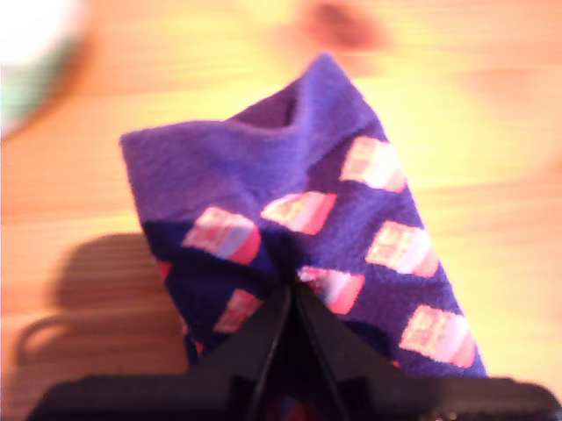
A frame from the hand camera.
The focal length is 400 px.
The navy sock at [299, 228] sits 114 mm from the camera.
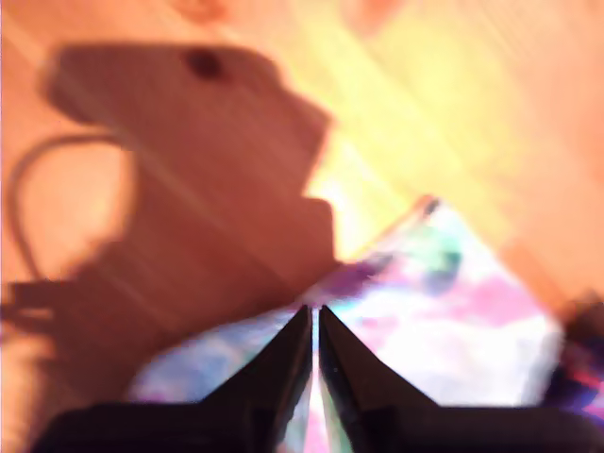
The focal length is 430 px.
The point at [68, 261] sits 174 mm from the camera.
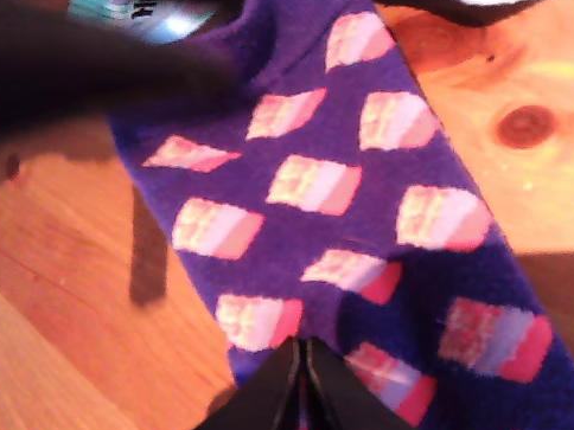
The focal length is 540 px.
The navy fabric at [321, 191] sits 140 mm from the camera.
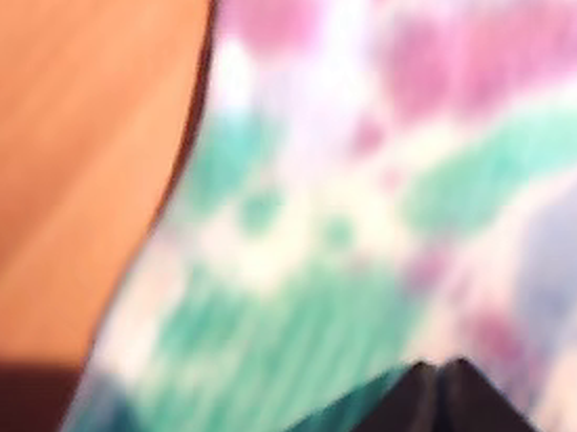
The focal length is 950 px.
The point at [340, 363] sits 141 mm from the camera.
